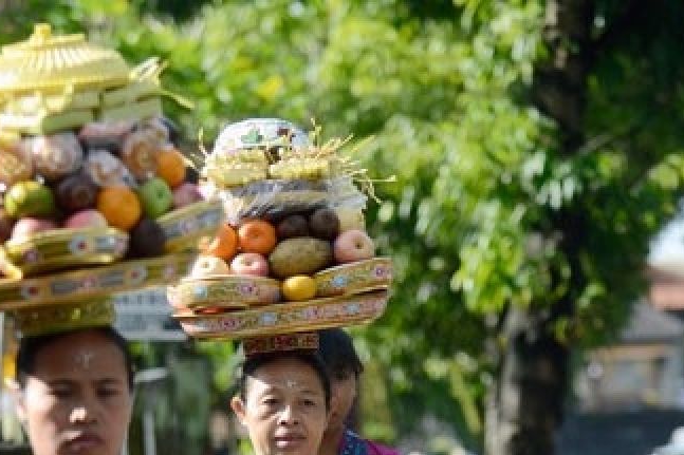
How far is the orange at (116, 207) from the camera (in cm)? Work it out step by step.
Endpoints: (120, 184), (120, 229)
Real size ≈ 8.9 cm
Apparent size = 229 - 184 = 45 px
Focal length ≈ 4870 px
Distance from the camera = focal length * real size / apparent size = 4870 * 8.9 / 45 = 963.2 cm
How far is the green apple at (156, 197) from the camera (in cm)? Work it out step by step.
Endpoints: (148, 177), (165, 214)
Real size ≈ 7.9 cm
Apparent size = sqrt((165 - 148)^2 + (214 - 177)^2) = 41 px
Distance from the camera = focal length * real size / apparent size = 4870 * 7.9 / 41 = 938.4 cm
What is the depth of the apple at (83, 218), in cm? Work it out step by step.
Endpoints: (63, 224), (108, 222)
Real size ≈ 8.6 cm
Apparent size = sqrt((108 - 63)^2 + (224 - 222)^2) = 45 px
Distance from the camera = focal length * real size / apparent size = 4870 * 8.6 / 45 = 930.7 cm
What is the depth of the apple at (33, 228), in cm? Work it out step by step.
Endpoints: (10, 235), (56, 224)
Real size ≈ 9.0 cm
Apparent size = sqrt((56 - 10)^2 + (235 - 224)^2) = 47 px
Distance from the camera = focal length * real size / apparent size = 4870 * 9.0 / 47 = 932.6 cm
